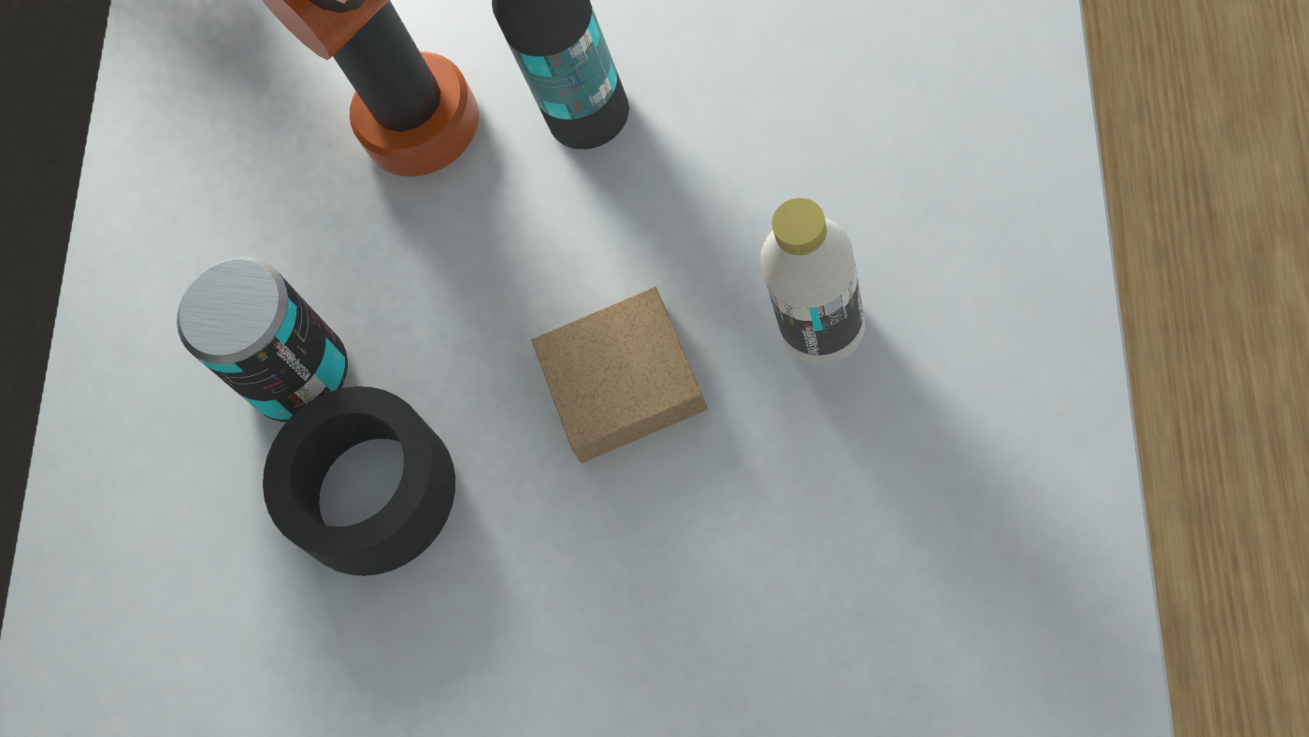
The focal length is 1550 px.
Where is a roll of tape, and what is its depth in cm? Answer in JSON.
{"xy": [323, 445], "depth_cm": 101.3}
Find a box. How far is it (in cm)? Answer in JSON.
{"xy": [618, 375], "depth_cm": 99.0}
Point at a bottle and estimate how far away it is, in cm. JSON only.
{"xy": [812, 283], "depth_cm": 89.7}
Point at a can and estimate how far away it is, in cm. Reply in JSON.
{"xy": [260, 337], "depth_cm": 95.4}
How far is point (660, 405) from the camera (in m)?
0.976
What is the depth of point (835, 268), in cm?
89.7
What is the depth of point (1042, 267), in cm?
98.9
